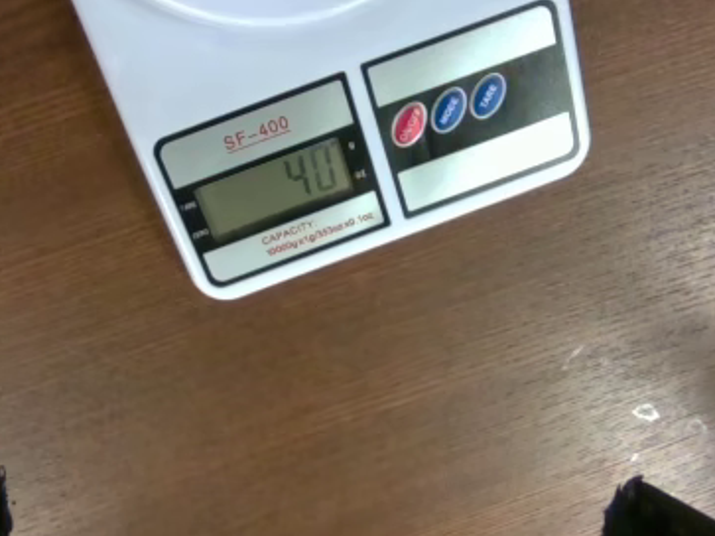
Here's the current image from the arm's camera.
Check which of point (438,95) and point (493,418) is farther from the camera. point (493,418)
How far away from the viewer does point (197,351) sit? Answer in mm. 248
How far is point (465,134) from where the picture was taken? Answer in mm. 228
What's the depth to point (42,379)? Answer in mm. 241
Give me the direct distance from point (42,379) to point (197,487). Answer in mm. 77
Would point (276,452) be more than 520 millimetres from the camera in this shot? no
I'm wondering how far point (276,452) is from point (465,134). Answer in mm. 146
